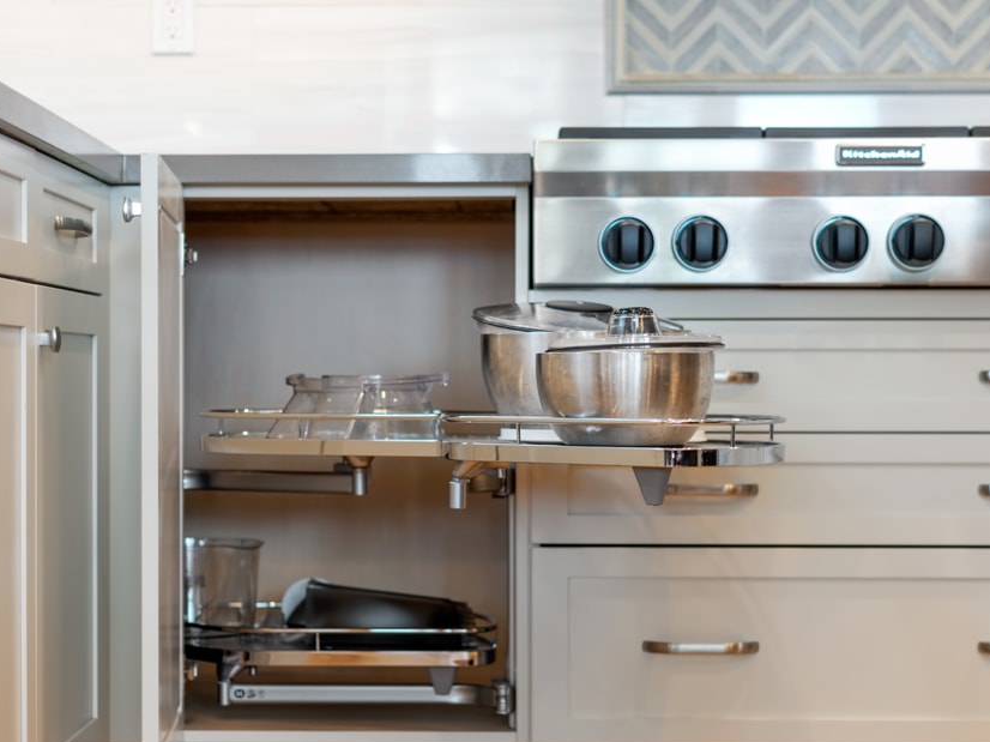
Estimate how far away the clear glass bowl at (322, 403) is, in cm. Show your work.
Edges: (269, 436), (367, 376)
Real span ~ 15.1 cm
Span in the image = sqrt((367 - 269)**2 + (436 - 376)**2) = 115 px
Focal length ~ 1290 px
Distance = focal length * real span / span in the image = 1290 * 15.1 / 115 = 169.4 cm
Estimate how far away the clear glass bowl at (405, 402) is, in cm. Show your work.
Edges: (354, 422), (437, 422)
Real span ~ 10.9 cm
Span in the image = 437 - 354 = 83 px
Distance = focal length * real span / span in the image = 1290 * 10.9 / 83 = 169.4 cm
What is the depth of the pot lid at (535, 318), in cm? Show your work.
Edges: (472, 316), (611, 316)
Real span ~ 16.5 cm
Span in the image = 611 - 472 = 139 px
Distance = focal length * real span / span in the image = 1290 * 16.5 / 139 = 153.1 cm
